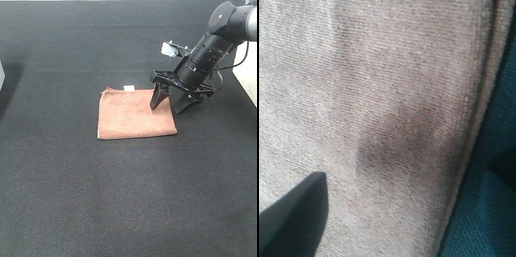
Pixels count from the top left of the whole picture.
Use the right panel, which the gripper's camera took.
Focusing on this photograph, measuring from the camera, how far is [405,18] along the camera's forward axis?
0.128 meters

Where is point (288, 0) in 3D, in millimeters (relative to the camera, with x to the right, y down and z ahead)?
(-42, -55, 151)

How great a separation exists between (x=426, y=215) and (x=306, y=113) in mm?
69

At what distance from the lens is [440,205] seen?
13.6 centimetres

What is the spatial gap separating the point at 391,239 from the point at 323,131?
2.17 inches

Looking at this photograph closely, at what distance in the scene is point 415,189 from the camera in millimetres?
139

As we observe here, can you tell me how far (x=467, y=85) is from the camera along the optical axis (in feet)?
0.396

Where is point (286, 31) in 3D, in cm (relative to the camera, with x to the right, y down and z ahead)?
(-4.4, -4.3, 15.5)

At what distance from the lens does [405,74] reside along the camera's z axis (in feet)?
0.434

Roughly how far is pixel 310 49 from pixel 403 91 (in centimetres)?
4.7

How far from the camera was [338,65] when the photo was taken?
0.146 m

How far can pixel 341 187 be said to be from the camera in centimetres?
15.7

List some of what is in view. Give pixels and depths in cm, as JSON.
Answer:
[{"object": "towel", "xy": [361, 91], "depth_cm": 14.3}]

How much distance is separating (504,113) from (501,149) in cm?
1.3

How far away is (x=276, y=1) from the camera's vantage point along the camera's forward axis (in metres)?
0.154
